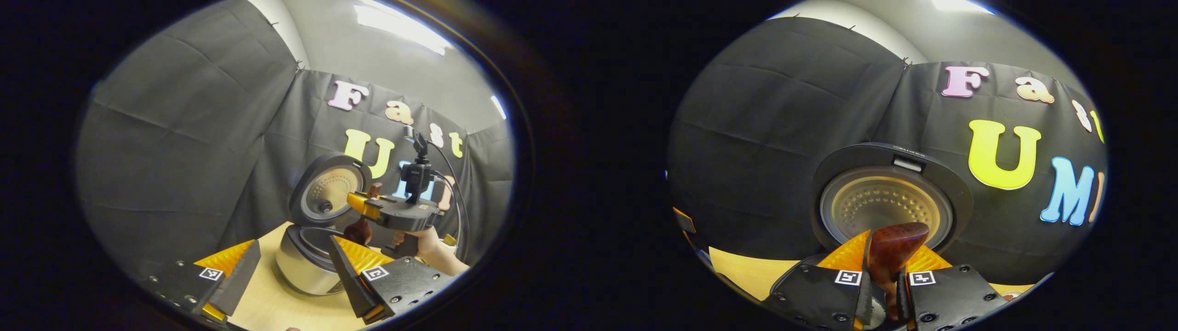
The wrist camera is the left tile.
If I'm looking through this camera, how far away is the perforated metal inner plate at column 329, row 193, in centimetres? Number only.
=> 40.0
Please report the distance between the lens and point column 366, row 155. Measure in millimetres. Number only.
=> 869
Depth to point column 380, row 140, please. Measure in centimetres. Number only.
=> 86.9
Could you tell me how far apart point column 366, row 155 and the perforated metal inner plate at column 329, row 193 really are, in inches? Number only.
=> 24.4
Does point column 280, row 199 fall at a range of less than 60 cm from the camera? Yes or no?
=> No.
